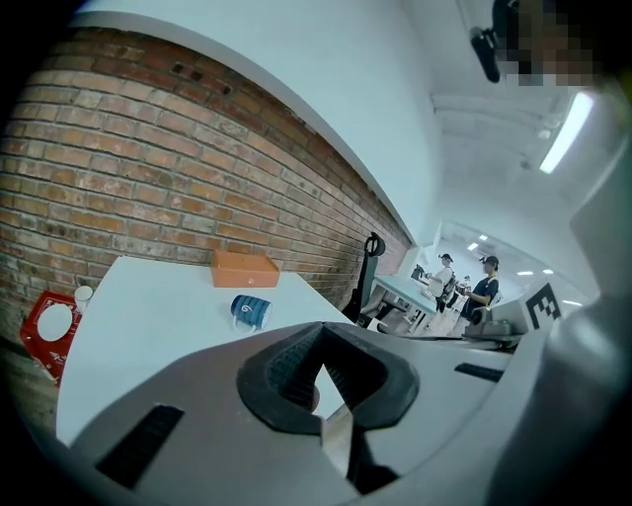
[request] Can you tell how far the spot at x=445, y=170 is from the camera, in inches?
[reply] 84.2
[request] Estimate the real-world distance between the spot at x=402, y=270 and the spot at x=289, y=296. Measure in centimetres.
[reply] 258.5
